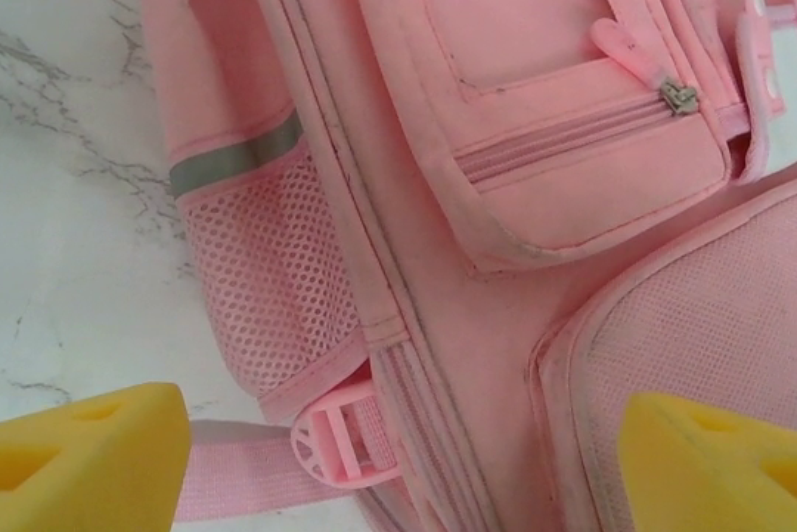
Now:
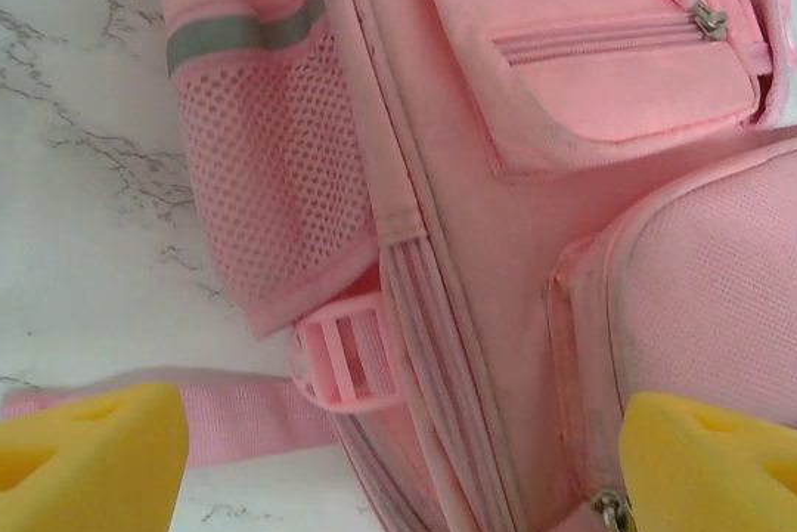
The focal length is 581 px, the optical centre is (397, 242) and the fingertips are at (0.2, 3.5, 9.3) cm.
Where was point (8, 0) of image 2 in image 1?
[39, 46]
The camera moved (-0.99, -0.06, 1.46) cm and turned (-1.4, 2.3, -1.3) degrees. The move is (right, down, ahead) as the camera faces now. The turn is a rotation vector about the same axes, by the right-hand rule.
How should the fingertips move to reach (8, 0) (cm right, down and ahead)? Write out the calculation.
Match in image 1: (39, 46)
Lens distortion: small
Corrected for the turn = (39, 46) rotated by (1.4, -2.3, 1.3) degrees = (7, 16)
Disparity in y = 16 - 0 = 16 px
Pixels from centre = 16 - 242 = -226 px
Depth = (focal length × move down - pixels from centre × move ahead) / disparity = (581 × (-0.06) - (-226) × 1.46) / 16 = (-34.86 - (-329.96)) / 16 = 295.1 / 16 = 18.4 cm
Right of the camera ≈ -12.5 cm
Down from the camera ≈ -7.7 cm
Offset = (right, down, depth) - fingertips = (-12.5, -7.7, 18.4) - (0.2, 3.5, 9.3) = (-12.7, -11.2, 9.1) cm
Is that point where the fingertips would close? no
